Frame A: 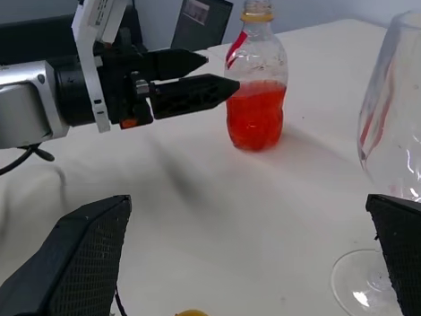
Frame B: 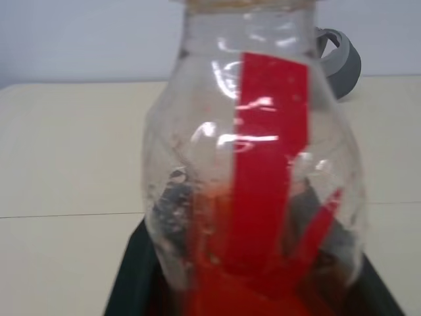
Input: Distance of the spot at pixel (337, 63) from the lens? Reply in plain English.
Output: The depth of the spot at pixel (337, 63) is 33.3 cm.
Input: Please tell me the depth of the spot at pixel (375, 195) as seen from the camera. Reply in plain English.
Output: Relative to the camera, the spot at pixel (375, 195) sits at a depth of 21.4 cm.
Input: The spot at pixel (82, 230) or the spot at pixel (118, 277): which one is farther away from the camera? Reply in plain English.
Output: Of the spot at pixel (82, 230) and the spot at pixel (118, 277), the one sitting further away is the spot at pixel (82, 230).
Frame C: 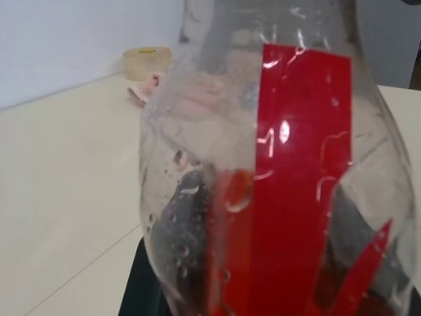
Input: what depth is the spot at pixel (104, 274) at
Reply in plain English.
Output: In this image, the depth of the spot at pixel (104, 274) is roughly 23.7 cm.
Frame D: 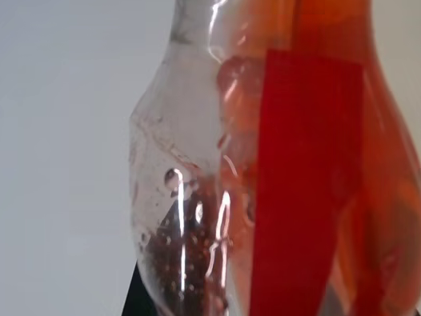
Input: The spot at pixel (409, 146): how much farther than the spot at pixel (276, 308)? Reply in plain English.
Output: The camera's distance to the spot at pixel (409, 146) is greater than its distance to the spot at pixel (276, 308) by 14.5 cm.
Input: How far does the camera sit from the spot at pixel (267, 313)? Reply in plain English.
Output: The photo places the spot at pixel (267, 313) at a depth of 6.9 cm.
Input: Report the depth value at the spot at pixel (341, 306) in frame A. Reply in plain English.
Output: The distance between the lens and the spot at pixel (341, 306) in frame A is 22.7 cm.
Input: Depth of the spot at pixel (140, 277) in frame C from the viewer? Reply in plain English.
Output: From the lens, the spot at pixel (140, 277) in frame C is about 6.7 cm away.
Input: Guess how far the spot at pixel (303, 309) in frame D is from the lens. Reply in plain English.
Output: The spot at pixel (303, 309) in frame D has a depth from the camera of 7.1 cm.
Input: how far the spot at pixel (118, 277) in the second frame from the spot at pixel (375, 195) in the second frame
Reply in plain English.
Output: The 3D distance between the spot at pixel (118, 277) in the second frame and the spot at pixel (375, 195) in the second frame comes to 22.1 cm.
